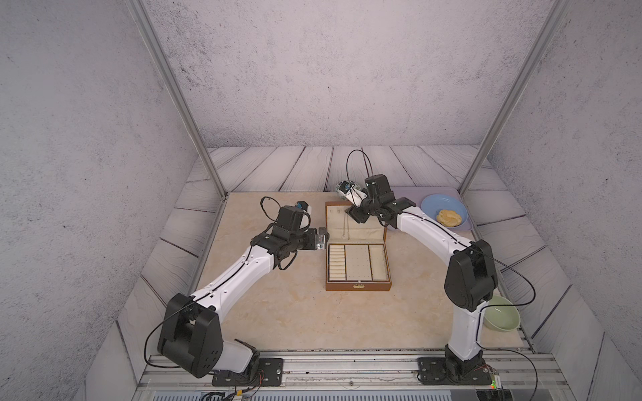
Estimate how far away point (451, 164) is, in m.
1.15
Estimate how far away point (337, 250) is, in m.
0.96
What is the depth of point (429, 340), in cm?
80.7
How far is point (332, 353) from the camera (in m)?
0.81
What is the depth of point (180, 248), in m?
0.92
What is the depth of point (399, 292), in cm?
90.6
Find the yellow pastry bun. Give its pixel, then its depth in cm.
(447, 218), 108.3 cm
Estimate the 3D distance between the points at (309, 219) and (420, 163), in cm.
70.0
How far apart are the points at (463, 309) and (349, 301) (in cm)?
42.6
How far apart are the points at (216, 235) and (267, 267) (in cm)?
62.2
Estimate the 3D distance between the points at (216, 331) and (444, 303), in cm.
76.3
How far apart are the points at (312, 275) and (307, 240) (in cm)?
26.0
